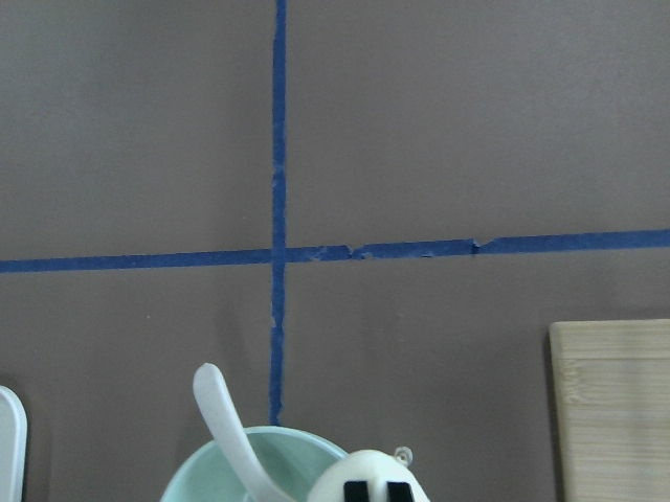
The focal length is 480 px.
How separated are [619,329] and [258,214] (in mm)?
230

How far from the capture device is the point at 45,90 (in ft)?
1.350

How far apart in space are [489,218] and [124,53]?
31.8 centimetres

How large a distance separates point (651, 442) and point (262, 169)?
27.9cm

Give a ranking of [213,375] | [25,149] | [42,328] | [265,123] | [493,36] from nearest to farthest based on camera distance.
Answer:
[213,375]
[493,36]
[265,123]
[42,328]
[25,149]

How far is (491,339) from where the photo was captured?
0.284 meters

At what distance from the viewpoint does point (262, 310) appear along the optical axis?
32.5cm

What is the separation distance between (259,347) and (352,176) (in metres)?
0.130

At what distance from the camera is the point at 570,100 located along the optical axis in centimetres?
29.5

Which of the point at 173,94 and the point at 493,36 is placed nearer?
the point at 493,36

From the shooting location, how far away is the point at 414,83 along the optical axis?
324 mm

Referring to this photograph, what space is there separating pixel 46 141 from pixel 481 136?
34.6 cm

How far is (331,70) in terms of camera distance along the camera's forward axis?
34.2 cm

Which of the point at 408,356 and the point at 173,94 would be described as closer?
the point at 408,356

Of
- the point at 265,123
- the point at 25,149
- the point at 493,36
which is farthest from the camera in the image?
the point at 25,149

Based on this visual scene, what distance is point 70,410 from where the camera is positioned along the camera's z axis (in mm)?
353

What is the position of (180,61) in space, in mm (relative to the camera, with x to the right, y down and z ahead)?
(-122, -147, 378)

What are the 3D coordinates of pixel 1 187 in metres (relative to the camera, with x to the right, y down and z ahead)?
(-0.282, -0.052, 0.406)

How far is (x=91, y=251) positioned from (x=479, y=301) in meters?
0.287

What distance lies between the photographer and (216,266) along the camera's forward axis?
34.0 centimetres

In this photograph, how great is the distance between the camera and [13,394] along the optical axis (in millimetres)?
359

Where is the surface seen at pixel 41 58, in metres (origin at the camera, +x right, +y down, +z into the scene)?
(-0.257, -0.167, 0.420)

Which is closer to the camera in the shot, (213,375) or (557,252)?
(213,375)
